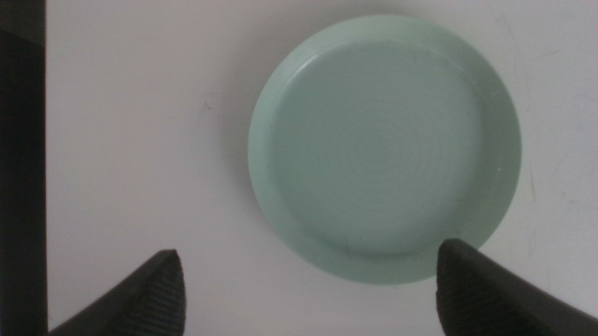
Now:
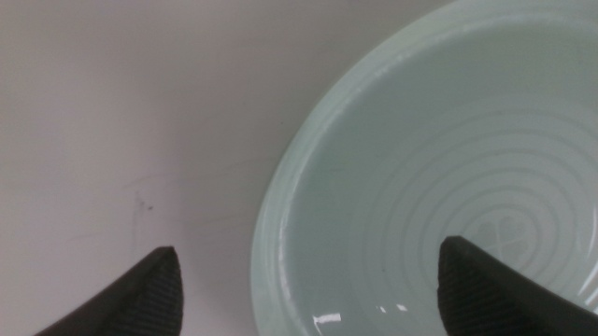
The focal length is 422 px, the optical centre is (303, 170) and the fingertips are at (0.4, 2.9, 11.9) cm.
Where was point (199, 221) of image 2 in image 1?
[231, 118]
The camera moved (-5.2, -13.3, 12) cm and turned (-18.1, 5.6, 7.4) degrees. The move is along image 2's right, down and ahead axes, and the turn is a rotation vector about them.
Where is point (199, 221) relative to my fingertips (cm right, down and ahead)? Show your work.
In image 1: (231, 118)
Lens distortion: small
Without the rotation = (231, 118) rotated by (18.1, -5.6, -7.4) degrees = (162, -16)
Disparity in y = -16 − 221 = -237 px
Pixels from centre = -16 − 170 = -186 px
Depth = (focal length × move down − pixels from centre × move ahead) ÷ disparity = (422 × (-13.3) − (-186) × 12) ÷ (-237) = (-5612.6 − (-2232)) ÷ (-237) = -3380.6 ÷ (-237) = 14.3 cm
Right of the camera = (x − centre x) × depth ÷ focal length = (199 − 303) × 14.3 ÷ 422 = -3.5 cm
Down from the camera = (y − centre y) × depth ÷ focal length = (221 − 170) × 14.3 ÷ 422 = 1.7 cm
Offset = (right, down, depth) − fingertips = (-3.5, 1.7, 14.3) − (0.4, 2.9, 11.9) = (-3.9, -1.2, 2.4) cm
Between the fingers? no
